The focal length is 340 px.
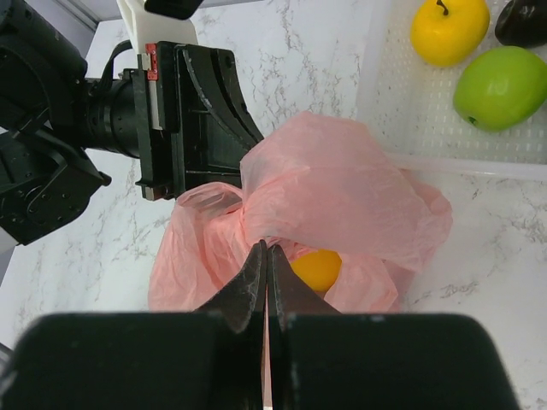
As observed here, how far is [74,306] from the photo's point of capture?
0.571 metres

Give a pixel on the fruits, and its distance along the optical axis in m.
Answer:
(500, 85), 0.311 m

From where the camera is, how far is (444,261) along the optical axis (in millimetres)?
365

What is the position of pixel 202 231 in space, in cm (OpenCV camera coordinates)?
(-3.5, 1.3, 17.0)

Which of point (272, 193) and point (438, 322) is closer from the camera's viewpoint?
point (438, 322)

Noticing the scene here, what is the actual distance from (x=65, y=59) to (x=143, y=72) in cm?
6.4

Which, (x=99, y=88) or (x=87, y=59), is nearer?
(x=99, y=88)

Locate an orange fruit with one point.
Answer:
(318, 269)

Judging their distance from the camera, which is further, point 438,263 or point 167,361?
point 438,263

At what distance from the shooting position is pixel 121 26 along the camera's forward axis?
0.719 metres

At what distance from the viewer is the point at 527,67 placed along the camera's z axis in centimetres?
30.3

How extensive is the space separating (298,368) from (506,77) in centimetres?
37.7

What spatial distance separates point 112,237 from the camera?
22.63 inches

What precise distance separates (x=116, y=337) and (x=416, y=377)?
29 mm

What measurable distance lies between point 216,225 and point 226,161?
6.8 centimetres

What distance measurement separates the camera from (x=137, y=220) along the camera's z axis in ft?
1.841

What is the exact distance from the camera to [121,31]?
28.16 inches

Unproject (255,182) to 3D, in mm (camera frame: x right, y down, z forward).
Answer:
(-8, -11, 159)

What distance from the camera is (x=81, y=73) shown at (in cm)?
22.6
